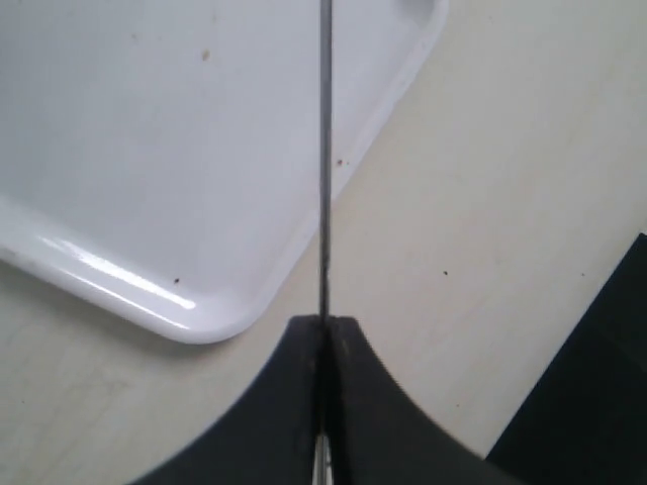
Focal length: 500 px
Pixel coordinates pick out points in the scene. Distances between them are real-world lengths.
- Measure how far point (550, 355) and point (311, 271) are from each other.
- Looks like 15 cm.
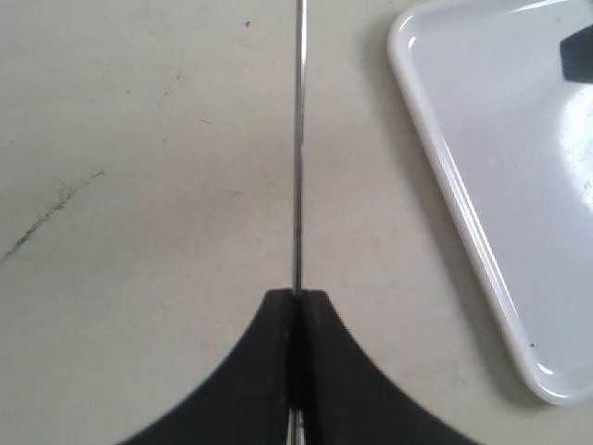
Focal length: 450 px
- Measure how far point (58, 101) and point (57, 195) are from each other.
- Looks like 5 cm.
